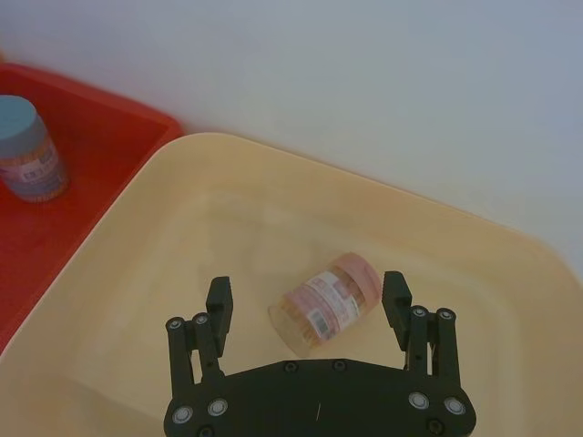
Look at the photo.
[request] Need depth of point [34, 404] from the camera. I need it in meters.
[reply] Its depth is about 0.201 meters.
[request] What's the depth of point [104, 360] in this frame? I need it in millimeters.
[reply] 254 millimeters.
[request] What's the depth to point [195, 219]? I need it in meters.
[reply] Estimated at 0.332 meters.
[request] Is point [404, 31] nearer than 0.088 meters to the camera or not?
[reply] no
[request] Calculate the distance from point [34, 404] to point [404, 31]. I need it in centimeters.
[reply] Just about 29.9 centimeters.
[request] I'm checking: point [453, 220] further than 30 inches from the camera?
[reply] no
